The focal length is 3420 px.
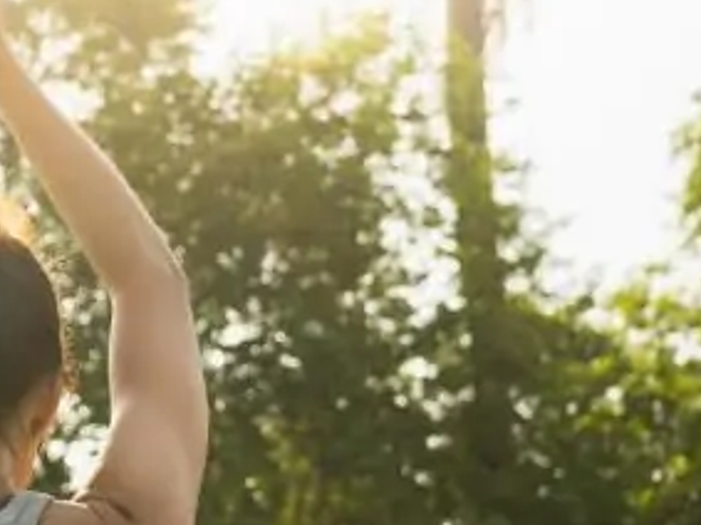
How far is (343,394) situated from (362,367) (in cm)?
30

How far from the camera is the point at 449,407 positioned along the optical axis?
30.9 metres

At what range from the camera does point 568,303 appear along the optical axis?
104 feet

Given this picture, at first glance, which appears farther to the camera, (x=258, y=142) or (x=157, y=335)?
(x=258, y=142)

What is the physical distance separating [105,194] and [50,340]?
0.28m

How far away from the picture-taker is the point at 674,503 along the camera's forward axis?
106ft

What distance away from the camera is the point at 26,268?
2.81 meters

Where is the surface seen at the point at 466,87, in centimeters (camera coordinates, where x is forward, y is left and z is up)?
(3063, -102, 154)

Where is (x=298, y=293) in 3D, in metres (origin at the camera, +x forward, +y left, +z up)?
(30.30, 0.46, -0.27)

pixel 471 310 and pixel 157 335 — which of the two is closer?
pixel 157 335

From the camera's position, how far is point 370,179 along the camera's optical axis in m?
31.0

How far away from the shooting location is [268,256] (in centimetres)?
3070

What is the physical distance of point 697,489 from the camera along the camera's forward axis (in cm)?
3109

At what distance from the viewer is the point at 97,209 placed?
3.06m

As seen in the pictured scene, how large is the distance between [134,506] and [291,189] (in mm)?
27627

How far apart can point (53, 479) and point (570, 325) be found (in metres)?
5.38

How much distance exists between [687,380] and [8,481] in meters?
28.4

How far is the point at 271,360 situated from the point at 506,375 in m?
2.15

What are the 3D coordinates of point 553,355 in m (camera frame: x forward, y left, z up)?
(31.07, -1.81, -0.84)

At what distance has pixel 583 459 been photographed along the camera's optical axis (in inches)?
1234
